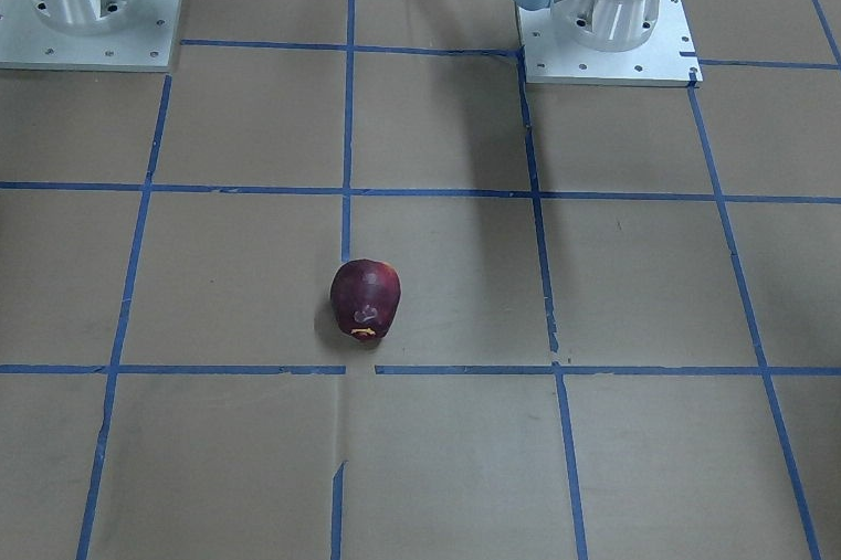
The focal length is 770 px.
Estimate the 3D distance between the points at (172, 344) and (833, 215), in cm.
83.5
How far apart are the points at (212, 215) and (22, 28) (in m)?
0.409
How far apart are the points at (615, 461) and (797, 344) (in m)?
0.273
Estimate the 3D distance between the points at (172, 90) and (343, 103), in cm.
23.1
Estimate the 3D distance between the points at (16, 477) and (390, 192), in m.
0.519
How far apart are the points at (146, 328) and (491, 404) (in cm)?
39.5
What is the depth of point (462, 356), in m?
0.866
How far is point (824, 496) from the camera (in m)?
0.807
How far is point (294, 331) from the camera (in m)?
0.870
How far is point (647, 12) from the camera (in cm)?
107.6
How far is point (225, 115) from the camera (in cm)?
102.9
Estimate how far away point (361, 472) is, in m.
0.798
